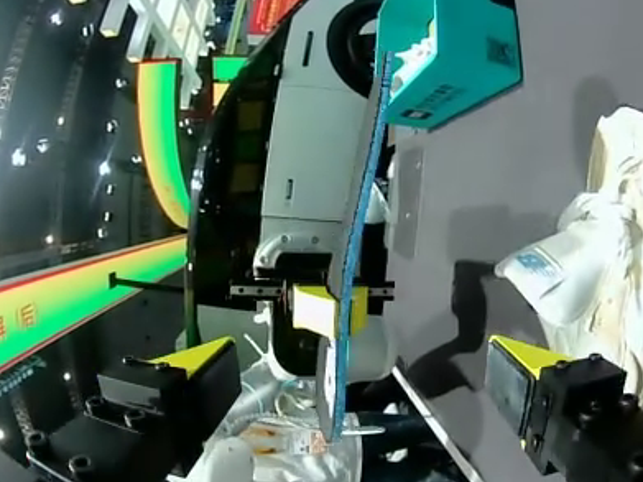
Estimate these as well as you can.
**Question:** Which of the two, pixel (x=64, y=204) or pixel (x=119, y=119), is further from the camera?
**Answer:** pixel (x=119, y=119)

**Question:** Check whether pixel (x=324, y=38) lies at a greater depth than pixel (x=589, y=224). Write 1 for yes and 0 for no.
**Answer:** 1

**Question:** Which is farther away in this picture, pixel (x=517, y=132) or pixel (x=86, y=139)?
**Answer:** pixel (x=86, y=139)

